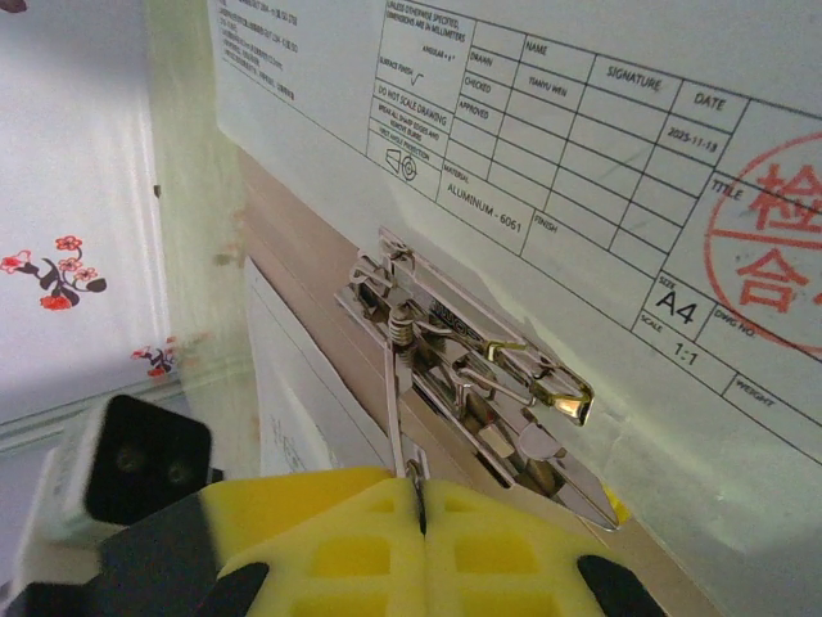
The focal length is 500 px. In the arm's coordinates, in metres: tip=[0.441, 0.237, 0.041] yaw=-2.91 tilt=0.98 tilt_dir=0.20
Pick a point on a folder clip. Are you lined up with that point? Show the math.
Folder clip: pixel (475, 347)
Going straight down, the gripper lands at: (494, 467)
Offset right in the image ≈ -0.010 m
Offset up in the image ≈ 0.022 m
Image right, in the arm's axes = (cos(yaw), sin(yaw)) = (cos(-2.91), sin(-2.91)) = (-0.973, -0.230)
Image up, in the arm's axes = (-sin(yaw), cos(yaw)) = (0.230, -0.973)
Move = offset right × image right + offset up × image up = -0.010 × (-0.973, -0.230) + 0.022 × (0.230, -0.973) = (0.015, -0.019) m
Target = tip + move = (0.441, 0.237) + (0.015, -0.019) = (0.456, 0.218) m
Length of the move = √(0.015² + (-0.019)²) = 0.024 m
Lined up (within 0.02 m)? 0.024 ≥ 0.02, so no
